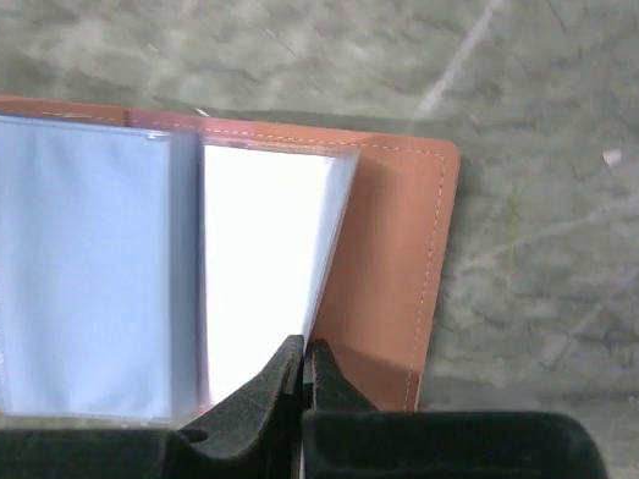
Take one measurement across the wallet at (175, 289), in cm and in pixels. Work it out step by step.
Real span ≈ 9.7 cm
Edges: (162, 415), (193, 116)
Span in pixels = √((193 - 162)² + (415 - 116)²) = 301 px
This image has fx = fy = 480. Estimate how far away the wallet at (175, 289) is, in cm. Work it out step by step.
Depth = focal length × real span / span in pixels = 480 × 9.7 / 301 = 15.5 cm
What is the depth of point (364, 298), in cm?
14.4
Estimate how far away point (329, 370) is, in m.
0.113
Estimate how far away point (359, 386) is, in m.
0.152
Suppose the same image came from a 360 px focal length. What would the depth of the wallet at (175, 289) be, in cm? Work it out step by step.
Depth = focal length × real span / span in pixels = 360 × 9.7 / 301 = 11.6 cm
